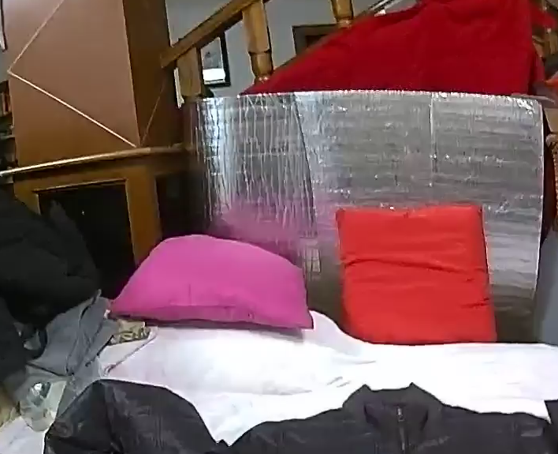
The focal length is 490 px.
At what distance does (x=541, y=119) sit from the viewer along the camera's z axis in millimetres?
1221

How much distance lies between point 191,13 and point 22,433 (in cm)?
470.4

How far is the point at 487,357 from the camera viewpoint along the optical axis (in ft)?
3.315

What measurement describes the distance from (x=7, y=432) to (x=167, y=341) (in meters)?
0.378

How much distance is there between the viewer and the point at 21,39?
3.864 ft

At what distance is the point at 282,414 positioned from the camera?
2.615ft

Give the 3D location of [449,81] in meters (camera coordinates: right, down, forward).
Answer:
(0.503, -0.422, 1.290)

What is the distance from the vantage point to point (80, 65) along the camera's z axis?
1.181 metres

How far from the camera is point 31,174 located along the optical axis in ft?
4.004

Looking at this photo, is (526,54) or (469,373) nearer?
(469,373)

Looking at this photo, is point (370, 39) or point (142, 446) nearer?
point (142, 446)

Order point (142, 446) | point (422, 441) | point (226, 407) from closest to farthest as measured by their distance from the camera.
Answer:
point (142, 446) < point (422, 441) < point (226, 407)

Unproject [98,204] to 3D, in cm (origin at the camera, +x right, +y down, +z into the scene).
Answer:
(-47.7, -6.7, 122.9)

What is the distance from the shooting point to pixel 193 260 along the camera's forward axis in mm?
1035

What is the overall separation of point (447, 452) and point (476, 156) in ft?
2.981

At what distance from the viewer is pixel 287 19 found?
4.408 metres

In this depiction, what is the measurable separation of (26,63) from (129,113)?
360mm

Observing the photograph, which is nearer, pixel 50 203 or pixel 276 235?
pixel 50 203

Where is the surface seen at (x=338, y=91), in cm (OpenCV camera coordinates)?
(17.9, -37.8, 132.1)

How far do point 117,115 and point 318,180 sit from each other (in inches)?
22.87

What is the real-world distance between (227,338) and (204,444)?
42.0cm

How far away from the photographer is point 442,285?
1.205 m

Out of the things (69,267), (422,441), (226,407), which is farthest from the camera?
(69,267)
